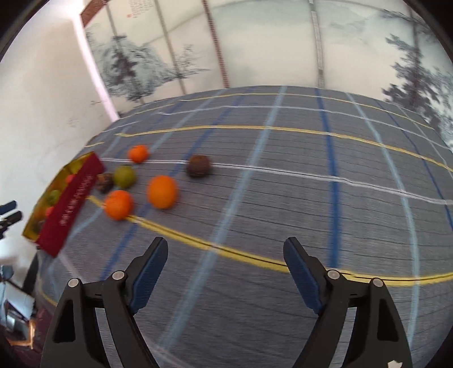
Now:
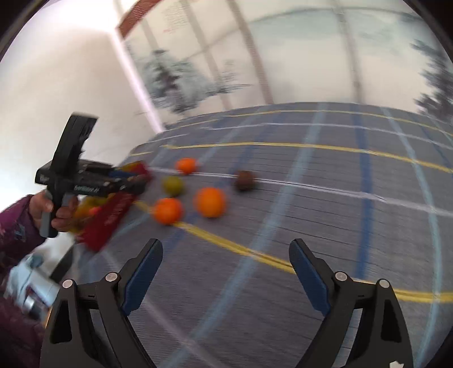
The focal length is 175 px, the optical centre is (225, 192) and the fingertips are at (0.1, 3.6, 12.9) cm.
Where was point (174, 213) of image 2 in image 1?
[126, 206]
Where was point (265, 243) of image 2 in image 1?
[226, 235]
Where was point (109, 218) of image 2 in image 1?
[63, 218]
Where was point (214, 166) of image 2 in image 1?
[168, 153]
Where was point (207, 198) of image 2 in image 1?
[160, 187]
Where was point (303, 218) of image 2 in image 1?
[267, 205]
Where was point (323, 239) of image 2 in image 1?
[291, 226]
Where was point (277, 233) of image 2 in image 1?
[238, 222]
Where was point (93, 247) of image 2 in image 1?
[51, 252]
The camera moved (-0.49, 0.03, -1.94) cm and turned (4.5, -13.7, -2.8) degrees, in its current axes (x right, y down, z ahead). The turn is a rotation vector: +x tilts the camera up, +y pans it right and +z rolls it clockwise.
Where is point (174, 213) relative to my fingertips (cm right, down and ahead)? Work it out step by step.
Match in image 1: (126, 206)
Lens distortion: too large to triangulate
Depth ≈ 23.0 cm
Right of the camera ≈ -6.9 cm
Down from the camera ≈ 2.8 cm
From the fingertips = (right, down, depth) - fingertips = (-6.9, 2.8, 23.0) - (0.1, 3.6, 12.9) = (-7.0, -0.8, 10.1) cm
Between the fingers? no
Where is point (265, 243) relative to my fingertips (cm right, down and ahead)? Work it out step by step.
Match in image 1: (226, 235)
Lens distortion: too large to triangulate
Depth ≈ 17.0 cm
Right of the camera ≈ 4.0 cm
Down from the camera ≈ 5.2 cm
From the fingertips = (right, down, depth) - fingertips = (4.0, 5.2, 17.0) - (0.1, 3.6, 12.9) = (3.9, 1.6, 4.1) cm
Between the fingers? no
